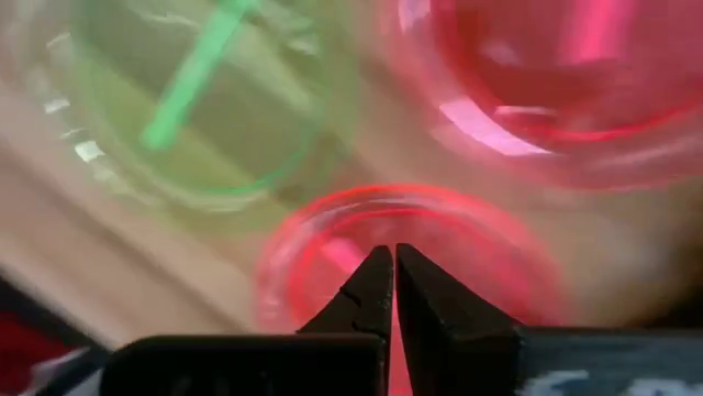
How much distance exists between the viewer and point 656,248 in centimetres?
15.4

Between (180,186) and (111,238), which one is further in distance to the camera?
(111,238)

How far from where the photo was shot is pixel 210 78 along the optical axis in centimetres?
16.8

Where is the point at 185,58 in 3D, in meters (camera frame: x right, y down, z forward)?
(-0.082, -0.066, 0.167)

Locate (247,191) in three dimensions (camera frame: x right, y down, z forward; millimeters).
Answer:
(-59, -4, 187)

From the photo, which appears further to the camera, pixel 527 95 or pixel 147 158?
pixel 147 158

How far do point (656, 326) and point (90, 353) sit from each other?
0.359m

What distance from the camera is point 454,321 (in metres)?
0.061

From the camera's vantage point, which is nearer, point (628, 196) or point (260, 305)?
point (628, 196)

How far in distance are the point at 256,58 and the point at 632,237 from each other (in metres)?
0.185

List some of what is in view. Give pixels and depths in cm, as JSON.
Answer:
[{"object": "pink plate", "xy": [417, 238], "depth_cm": 17.6}]

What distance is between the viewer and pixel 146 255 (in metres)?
0.219

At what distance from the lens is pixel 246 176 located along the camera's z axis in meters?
0.184

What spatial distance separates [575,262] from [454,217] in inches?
2.34

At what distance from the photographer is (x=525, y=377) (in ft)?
0.120

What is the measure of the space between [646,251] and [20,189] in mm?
346

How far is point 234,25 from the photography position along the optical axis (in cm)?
15.6

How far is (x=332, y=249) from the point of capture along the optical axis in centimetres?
19.0
